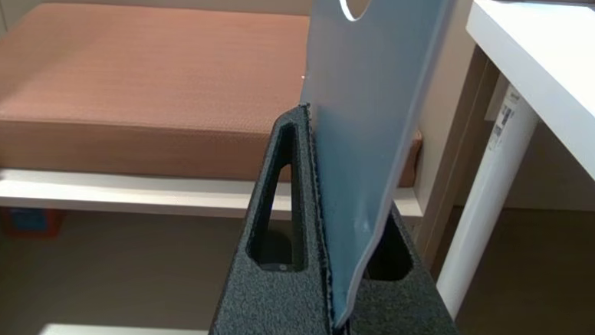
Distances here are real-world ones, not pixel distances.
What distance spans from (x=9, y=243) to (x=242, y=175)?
611 mm

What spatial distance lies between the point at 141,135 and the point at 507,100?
429 mm

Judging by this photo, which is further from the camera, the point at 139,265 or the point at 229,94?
the point at 139,265

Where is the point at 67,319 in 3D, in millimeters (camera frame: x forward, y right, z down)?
(852, -409, 270)

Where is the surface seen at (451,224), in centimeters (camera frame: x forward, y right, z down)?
(66.8, 20.1, 7.5)

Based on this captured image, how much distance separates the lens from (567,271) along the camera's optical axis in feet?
3.830

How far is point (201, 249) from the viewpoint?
989mm

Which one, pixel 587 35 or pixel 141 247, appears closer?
pixel 587 35

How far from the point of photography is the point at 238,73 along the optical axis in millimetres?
744

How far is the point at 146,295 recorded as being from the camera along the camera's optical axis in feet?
2.950

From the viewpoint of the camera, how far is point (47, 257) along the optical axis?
3.108 feet

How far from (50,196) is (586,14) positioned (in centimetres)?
63.8

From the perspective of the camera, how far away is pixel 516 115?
0.490 meters

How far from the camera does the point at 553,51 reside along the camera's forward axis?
1.304ft

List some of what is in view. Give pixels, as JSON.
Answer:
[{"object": "flat sign", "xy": [378, 73]}]

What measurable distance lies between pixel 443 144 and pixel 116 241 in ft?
2.282

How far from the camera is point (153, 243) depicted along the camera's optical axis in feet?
3.256

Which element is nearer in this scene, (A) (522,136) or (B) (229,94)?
(A) (522,136)
